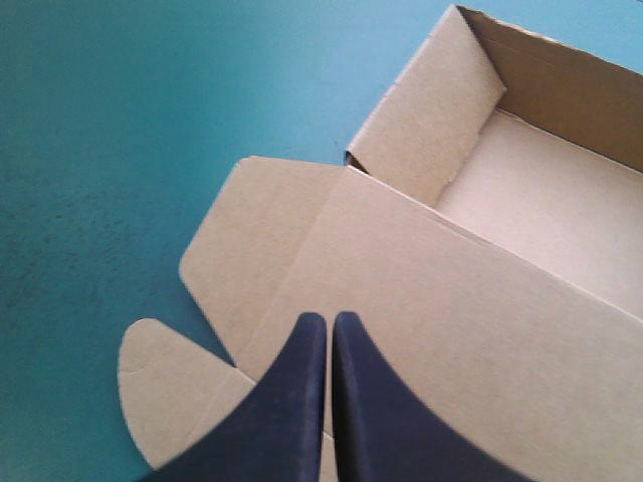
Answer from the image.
The camera sees the spot at (204, 357) at a depth of 39.0 cm.
Of the lid panel @ (482, 302) and the spot at (140, 39), the camera is closer to the lid panel @ (482, 302).
Of the spot at (97, 465) and the spot at (121, 210), the one farther from the camera is the spot at (121, 210).
